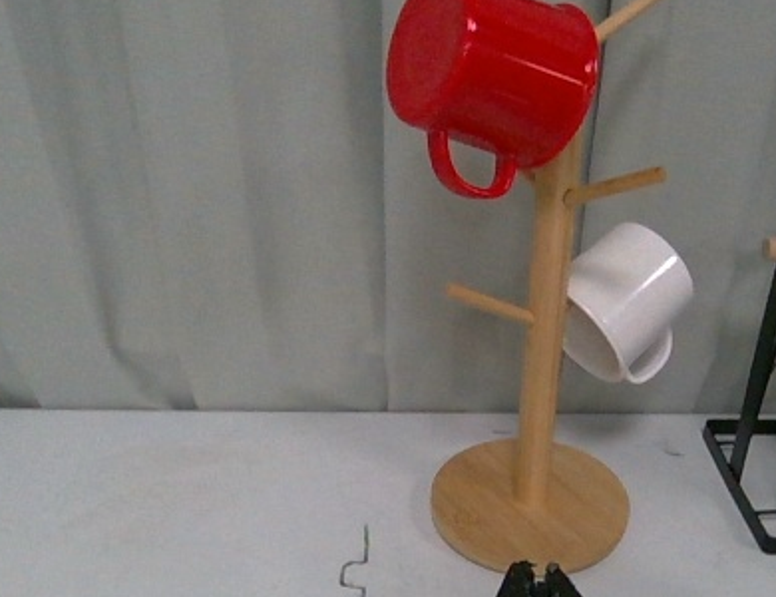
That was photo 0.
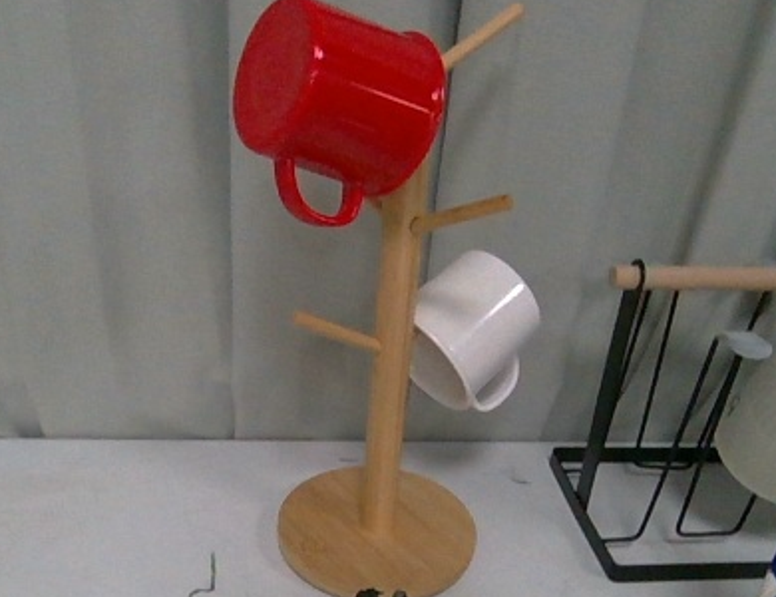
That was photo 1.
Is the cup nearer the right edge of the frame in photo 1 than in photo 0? no
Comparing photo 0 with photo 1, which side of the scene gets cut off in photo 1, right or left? left
